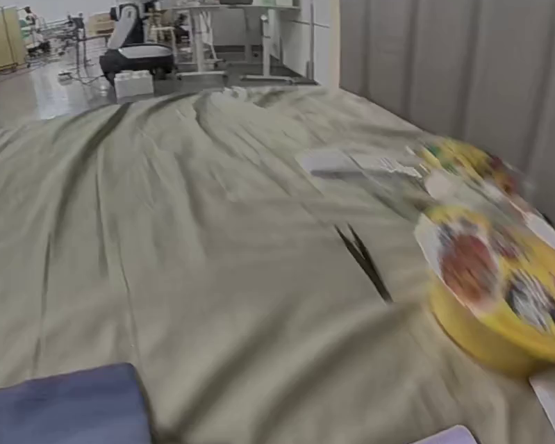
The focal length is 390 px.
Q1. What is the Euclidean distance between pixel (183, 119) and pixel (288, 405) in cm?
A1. 62 centimeters

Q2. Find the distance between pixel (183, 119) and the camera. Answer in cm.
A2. 74 centimeters

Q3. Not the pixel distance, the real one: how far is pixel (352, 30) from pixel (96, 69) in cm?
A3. 452 centimeters

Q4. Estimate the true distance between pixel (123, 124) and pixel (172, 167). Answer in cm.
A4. 27 centimeters

